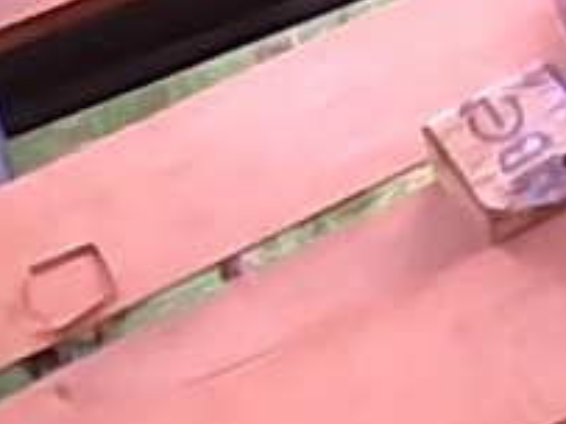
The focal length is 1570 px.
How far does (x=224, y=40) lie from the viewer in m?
1.890

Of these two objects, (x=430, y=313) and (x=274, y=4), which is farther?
(x=274, y=4)

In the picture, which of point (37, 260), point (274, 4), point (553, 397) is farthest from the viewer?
point (274, 4)

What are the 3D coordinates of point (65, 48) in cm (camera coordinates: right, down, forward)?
(-24.0, -18.3, 179.5)

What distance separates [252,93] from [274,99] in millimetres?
23

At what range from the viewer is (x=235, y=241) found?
1585mm

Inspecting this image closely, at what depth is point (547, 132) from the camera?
4.809 ft

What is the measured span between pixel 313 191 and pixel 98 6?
0.344 metres

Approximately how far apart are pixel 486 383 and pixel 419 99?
0.315 m

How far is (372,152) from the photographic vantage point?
5.207 ft

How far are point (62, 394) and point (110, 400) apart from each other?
0.179 feet

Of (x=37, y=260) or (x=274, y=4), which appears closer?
(x=37, y=260)

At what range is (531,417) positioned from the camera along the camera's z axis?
4.712 ft

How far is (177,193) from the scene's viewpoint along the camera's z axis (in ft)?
5.245

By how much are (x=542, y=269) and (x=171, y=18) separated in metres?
0.560

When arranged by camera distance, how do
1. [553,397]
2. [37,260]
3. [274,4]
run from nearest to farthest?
[553,397] < [37,260] < [274,4]

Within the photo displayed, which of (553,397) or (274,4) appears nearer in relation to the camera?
(553,397)

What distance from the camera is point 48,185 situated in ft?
5.314

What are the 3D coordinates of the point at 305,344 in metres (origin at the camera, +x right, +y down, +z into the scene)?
(0.022, 0.126, 1.514)

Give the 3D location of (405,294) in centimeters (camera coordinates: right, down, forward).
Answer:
(11.9, 8.0, 152.5)

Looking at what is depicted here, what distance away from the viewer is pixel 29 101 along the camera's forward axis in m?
1.857

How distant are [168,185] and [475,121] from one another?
1.059ft

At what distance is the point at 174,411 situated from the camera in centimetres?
150.6
